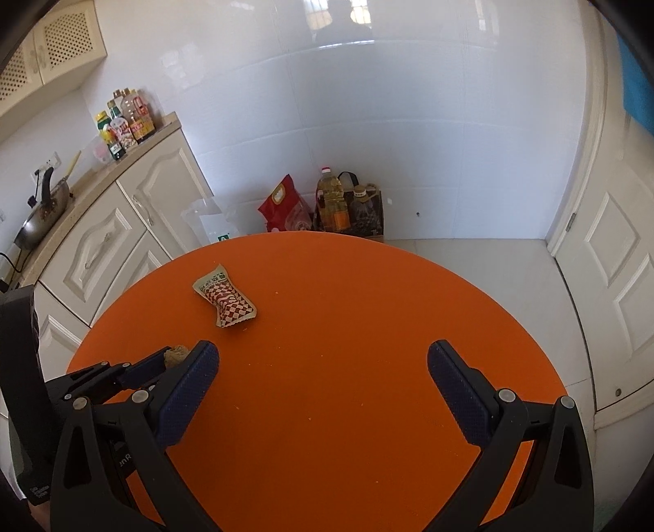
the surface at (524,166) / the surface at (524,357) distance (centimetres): 107.1
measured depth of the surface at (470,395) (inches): 2.7
